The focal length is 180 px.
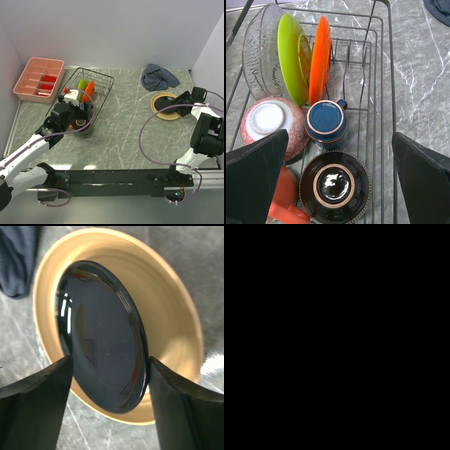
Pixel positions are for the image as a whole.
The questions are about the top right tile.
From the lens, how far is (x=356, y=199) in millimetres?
240

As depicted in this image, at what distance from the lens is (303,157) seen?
32.7cm

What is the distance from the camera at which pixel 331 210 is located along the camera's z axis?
23.4cm

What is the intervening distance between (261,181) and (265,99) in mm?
216

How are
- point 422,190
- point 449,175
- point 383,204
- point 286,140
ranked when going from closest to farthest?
point 449,175 → point 422,190 → point 286,140 → point 383,204

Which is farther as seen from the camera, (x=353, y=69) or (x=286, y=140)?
(x=353, y=69)

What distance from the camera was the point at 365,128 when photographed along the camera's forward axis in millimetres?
352

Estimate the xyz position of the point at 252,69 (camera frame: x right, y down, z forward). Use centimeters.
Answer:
(-11.7, -5.9, 25.6)

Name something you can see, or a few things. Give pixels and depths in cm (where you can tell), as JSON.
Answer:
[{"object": "small dark blue cup", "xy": [327, 122], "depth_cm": 24.7}, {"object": "smooth orange mug", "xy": [284, 201], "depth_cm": 21.8}, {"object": "thin orange plate", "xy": [320, 58], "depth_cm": 25.2}, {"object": "dark brown bowl", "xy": [336, 186], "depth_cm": 23.1}, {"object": "lime green plate", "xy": [294, 56], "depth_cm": 26.4}, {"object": "clear ribbed glass bowl", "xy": [256, 51]}]

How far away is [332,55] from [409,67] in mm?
178

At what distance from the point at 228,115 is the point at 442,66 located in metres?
0.474

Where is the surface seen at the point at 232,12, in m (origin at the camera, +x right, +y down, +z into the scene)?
(-0.266, -0.251, 0.473)

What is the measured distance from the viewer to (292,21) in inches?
11.27

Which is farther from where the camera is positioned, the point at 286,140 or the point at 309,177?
the point at 309,177

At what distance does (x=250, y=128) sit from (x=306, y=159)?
11.0cm

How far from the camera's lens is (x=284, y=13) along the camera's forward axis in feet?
0.921

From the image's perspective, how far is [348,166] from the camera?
25.3 centimetres

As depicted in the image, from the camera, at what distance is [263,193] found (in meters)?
0.110
